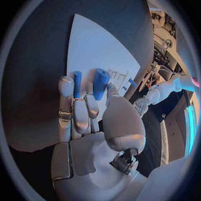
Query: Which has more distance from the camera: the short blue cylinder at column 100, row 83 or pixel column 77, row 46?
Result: The short blue cylinder at column 100, row 83.
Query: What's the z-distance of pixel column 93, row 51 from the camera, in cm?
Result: Approx. 9.4 cm.
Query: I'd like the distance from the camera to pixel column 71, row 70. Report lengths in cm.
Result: Approx. 9.1 cm.
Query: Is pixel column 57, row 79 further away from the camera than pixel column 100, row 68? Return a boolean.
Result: False
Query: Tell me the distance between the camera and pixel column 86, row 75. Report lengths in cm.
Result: Approx. 11.9 cm.
